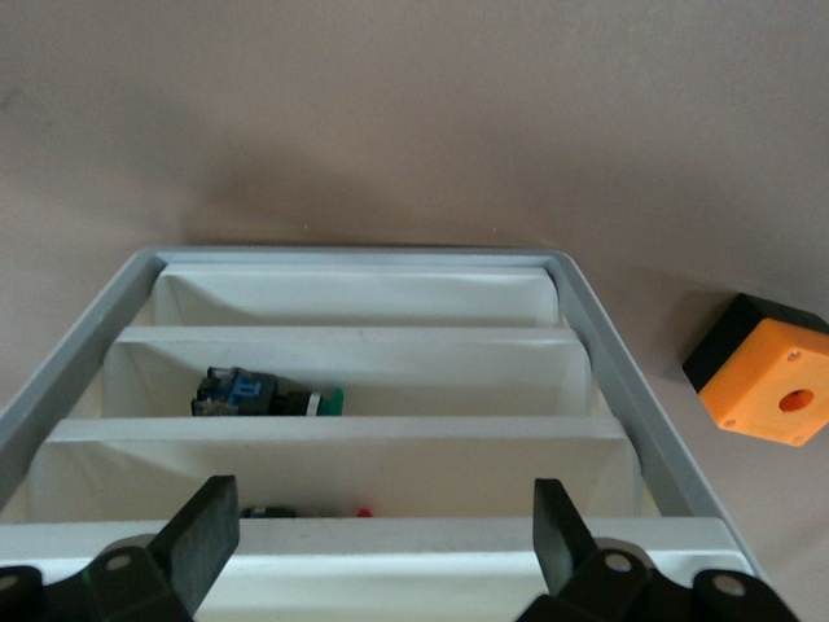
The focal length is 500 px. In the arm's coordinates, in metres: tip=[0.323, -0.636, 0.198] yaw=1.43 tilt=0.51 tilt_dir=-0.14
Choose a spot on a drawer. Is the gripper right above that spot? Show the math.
Drawer: pixel (389, 559)
Where the gripper would land: (401, 235)
Gap right in the picture ≈ 0.001 m
Gap up in the picture ≈ -0.007 m
Picture right, in the arm's axes = (cos(yaw), sin(yaw)) = (cos(1.43), sin(1.43)) = (0.140, 0.990)
Picture up, in the arm's axes = (-sin(yaw), cos(yaw)) = (-0.990, 0.140)
Move = gap right × picture right + gap up × picture up = 0.001 × (0.140, 0.990) + (-0.007) × (-0.990, 0.140) = (0.007, 0.000) m
Goal = tip + move = (0.323, -0.636) + (0.007, 0.000) = (0.330, -0.636) m
Distance to move = √(0.007² + 0.000²) = 0.007 m
Lined up (within 0.02 m)? 0.007 < 0.02, so yes
